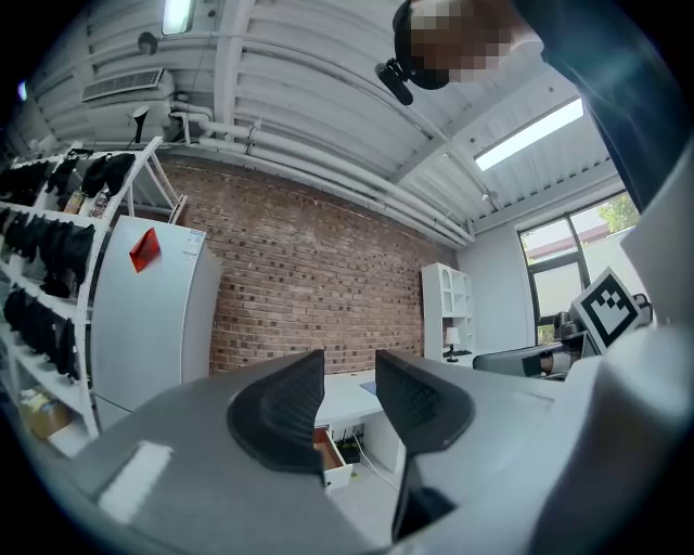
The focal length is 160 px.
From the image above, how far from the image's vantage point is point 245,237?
3.745 ft

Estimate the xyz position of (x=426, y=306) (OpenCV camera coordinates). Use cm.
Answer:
(91.0, 38.3, 179.3)

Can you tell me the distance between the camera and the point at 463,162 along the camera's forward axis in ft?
4.502

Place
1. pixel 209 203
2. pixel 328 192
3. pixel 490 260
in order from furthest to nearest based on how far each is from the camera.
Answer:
1. pixel 490 260
2. pixel 328 192
3. pixel 209 203

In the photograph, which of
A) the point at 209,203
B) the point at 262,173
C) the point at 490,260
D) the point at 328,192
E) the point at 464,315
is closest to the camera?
the point at 209,203

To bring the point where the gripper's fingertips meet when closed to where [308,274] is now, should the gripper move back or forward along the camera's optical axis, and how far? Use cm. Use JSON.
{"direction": "forward", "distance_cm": 122.4}

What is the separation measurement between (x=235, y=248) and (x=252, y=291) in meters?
0.352

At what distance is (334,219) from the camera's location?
1580 mm

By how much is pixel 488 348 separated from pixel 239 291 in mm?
3071

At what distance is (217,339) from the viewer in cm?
90.0

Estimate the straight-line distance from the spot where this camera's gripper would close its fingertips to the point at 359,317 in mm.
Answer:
1410

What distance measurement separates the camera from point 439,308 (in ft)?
5.383

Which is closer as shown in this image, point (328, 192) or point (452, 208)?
point (328, 192)

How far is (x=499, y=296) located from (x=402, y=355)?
2.817 meters

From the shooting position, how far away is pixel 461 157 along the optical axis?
1327 millimetres

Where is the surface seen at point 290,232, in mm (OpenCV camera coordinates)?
(-508, -355, 1330)

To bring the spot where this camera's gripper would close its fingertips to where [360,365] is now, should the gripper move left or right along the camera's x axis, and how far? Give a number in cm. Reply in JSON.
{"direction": "right", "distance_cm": 9.4}

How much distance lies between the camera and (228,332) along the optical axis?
0.949 meters

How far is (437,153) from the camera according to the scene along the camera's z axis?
47.58 inches

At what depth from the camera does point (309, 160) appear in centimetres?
128.5

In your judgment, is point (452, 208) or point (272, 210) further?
point (452, 208)

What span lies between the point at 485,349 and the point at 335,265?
2.458 m

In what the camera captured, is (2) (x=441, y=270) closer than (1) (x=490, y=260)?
Yes

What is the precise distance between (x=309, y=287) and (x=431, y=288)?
1372mm

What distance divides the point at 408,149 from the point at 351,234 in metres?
1.089

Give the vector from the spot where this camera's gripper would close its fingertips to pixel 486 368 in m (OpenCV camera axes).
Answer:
(0.137, 0.047, 0.018)

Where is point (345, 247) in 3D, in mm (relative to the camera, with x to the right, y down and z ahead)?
(-38, -255, 1566)
